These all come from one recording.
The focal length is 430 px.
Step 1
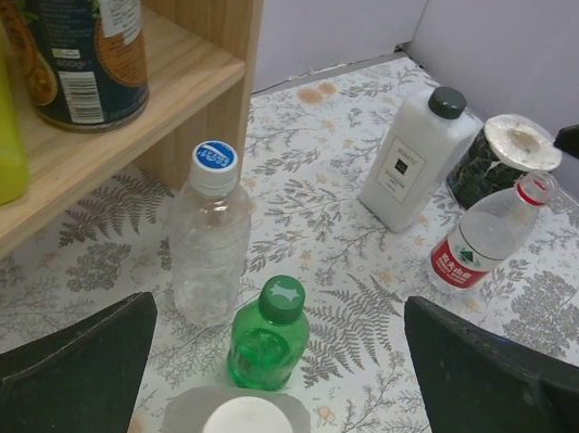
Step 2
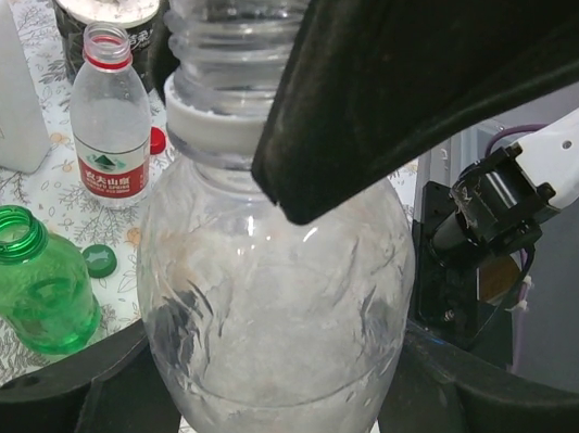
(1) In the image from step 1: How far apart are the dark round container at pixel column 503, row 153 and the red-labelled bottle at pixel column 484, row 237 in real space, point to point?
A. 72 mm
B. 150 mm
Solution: B
